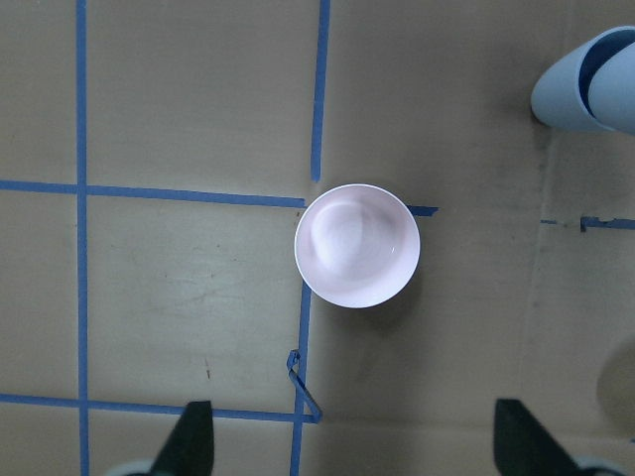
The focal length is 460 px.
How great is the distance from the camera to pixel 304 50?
1.486ft

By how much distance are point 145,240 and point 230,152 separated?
0.426 ft

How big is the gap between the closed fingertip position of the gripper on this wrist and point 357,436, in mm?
390

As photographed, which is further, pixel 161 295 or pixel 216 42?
pixel 161 295

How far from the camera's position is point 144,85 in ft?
1.506

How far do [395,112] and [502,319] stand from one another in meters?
0.247

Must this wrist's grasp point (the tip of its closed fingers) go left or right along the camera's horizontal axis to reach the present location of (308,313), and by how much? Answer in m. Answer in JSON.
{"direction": "left", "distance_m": 0.027}

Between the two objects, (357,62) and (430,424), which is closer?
(357,62)

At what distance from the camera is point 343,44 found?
0.452 meters

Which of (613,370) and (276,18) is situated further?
(613,370)

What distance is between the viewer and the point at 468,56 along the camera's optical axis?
0.452 meters

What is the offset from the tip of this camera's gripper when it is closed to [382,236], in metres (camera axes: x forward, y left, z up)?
(0.312, -0.051, 0.059)

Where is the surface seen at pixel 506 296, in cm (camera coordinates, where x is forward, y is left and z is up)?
(48.7, -19.6, -6.2)

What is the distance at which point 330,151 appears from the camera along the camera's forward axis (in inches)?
18.39

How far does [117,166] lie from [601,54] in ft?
1.492

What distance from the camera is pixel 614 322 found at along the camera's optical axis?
1.610 feet

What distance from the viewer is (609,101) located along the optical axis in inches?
13.04

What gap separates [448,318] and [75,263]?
0.401m

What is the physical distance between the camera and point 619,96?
31.8 cm

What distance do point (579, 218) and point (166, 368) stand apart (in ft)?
1.536

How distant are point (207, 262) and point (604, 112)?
1.249ft

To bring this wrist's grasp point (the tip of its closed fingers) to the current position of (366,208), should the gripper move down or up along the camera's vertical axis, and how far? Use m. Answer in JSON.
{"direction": "up", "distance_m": 0.088}

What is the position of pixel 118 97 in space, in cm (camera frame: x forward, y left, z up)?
(46.1, 20.4, 14.1)

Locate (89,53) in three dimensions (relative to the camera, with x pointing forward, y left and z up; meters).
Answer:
(0.455, 0.231, 0.183)

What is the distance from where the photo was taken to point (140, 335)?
0.497m
